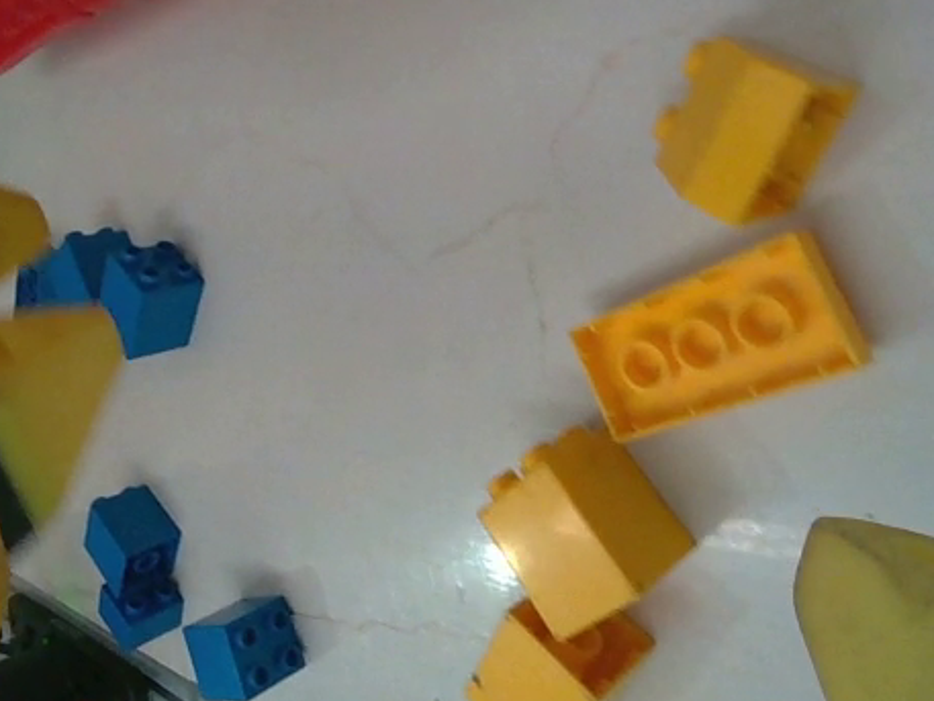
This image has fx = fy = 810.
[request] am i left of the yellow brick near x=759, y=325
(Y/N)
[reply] Y
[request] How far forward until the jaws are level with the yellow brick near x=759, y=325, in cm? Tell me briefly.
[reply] About 8.8 cm, forward only.
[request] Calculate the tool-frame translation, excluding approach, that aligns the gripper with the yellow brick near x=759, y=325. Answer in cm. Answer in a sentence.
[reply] It's 8.1 cm right and 2.1 cm down.
